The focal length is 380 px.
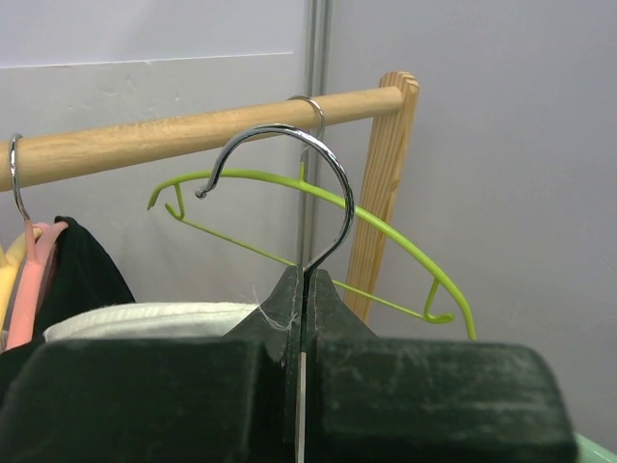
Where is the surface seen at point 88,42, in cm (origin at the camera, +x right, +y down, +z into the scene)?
(-24.9, -21.5, 42.2)

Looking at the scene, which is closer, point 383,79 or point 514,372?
point 514,372

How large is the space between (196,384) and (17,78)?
49.1 centimetres

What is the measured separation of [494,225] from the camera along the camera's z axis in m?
0.58

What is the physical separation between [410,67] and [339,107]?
0.29 metres

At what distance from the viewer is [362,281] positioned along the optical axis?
563 millimetres

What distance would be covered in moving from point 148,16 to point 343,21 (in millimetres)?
313

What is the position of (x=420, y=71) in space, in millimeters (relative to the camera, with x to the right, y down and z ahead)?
(169, -244, 567)

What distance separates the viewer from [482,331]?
25.80 inches

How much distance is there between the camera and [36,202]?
0.44 metres

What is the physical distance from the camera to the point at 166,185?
52.2 cm

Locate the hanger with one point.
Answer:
[349, 207]

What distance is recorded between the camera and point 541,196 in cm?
51.8

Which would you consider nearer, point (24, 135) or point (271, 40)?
point (24, 135)

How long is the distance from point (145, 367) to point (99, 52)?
0.51 m

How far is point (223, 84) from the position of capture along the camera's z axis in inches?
22.16

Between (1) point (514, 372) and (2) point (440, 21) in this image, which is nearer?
(1) point (514, 372)

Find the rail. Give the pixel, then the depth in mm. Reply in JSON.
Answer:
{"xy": [192, 139], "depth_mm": 274}

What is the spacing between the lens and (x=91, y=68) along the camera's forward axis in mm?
430
